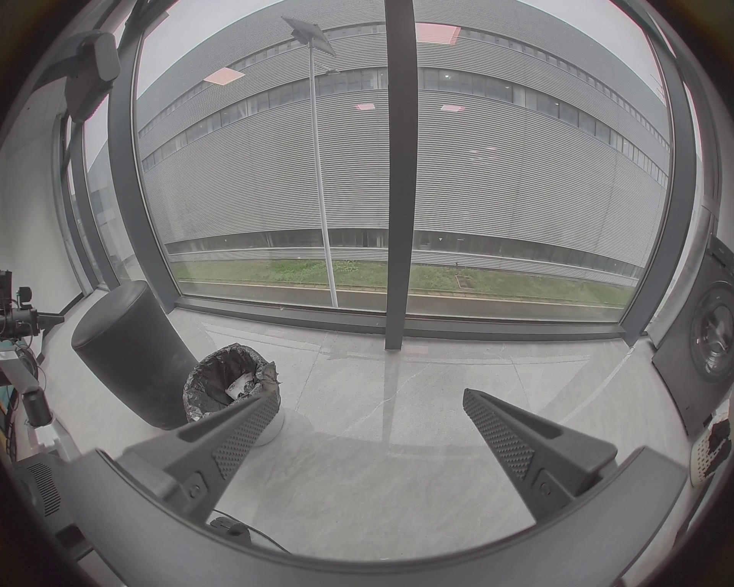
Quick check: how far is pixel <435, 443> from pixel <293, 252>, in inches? 33.3 in
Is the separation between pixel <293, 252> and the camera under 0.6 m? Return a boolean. False
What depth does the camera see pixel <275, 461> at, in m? 0.430 m
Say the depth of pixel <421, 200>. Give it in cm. 59.5 cm
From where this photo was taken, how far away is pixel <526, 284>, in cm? 68.3 cm
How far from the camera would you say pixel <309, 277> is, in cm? 84.6 cm
